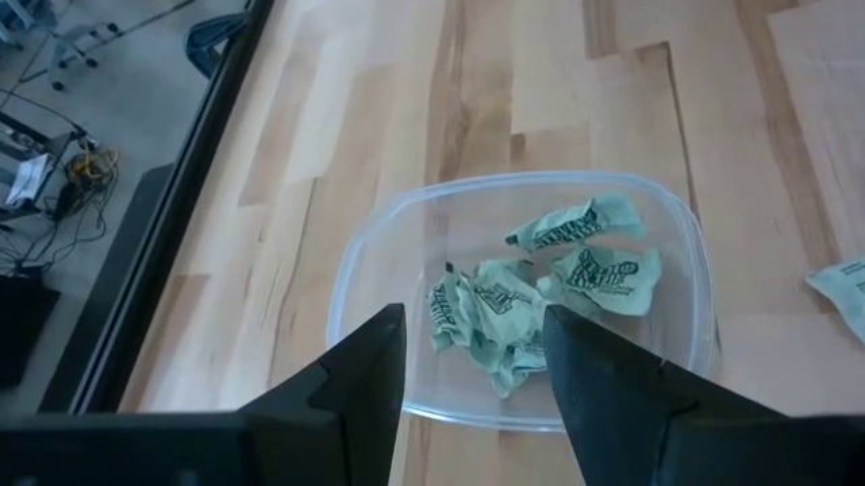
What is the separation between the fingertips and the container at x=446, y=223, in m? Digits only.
0.139
